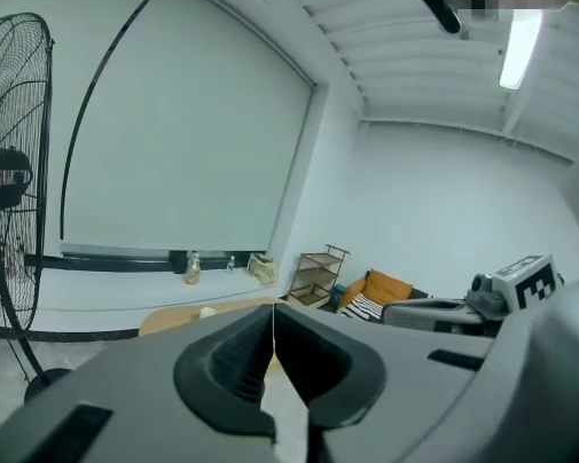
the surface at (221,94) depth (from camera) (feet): 3
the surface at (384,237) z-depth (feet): 7
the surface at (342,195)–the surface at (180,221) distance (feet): 7
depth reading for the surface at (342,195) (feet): 8
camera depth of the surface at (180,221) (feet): 4
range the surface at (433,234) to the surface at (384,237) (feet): 2
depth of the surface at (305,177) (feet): 6
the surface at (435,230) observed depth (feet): 6
